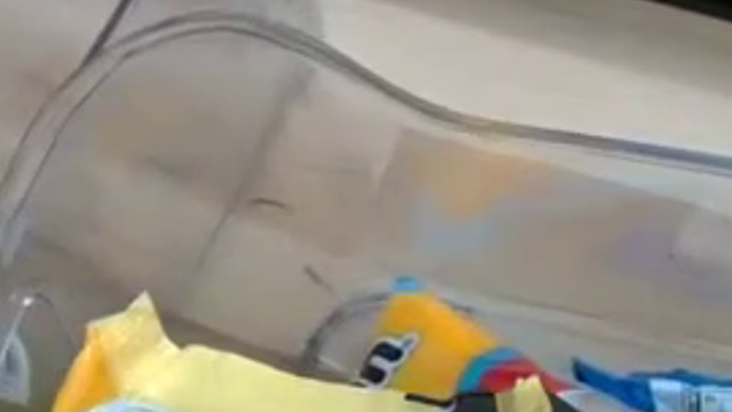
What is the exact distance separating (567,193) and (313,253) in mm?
70

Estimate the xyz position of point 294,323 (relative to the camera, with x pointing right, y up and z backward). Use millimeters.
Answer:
(-18, -31, -234)

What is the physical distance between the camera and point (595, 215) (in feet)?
0.74

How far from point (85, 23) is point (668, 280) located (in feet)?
0.63

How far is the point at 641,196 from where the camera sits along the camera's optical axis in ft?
0.73

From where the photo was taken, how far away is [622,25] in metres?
0.24

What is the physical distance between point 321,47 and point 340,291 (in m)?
0.07

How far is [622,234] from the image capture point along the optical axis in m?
0.22

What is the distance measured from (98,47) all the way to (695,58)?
0.17m

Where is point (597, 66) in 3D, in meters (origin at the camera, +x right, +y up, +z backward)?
(0.063, 0.038, -0.240)

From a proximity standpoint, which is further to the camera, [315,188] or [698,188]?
[315,188]

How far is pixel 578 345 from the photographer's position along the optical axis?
21.3cm

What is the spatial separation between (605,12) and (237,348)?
0.446ft

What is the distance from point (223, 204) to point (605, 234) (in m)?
0.10

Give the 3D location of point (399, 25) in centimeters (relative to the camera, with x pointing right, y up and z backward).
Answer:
(1.0, 5.1, -26.0)

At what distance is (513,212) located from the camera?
230 mm

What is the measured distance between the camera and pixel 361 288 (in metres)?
0.23

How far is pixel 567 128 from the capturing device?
0.772 ft

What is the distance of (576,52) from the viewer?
24.3 cm
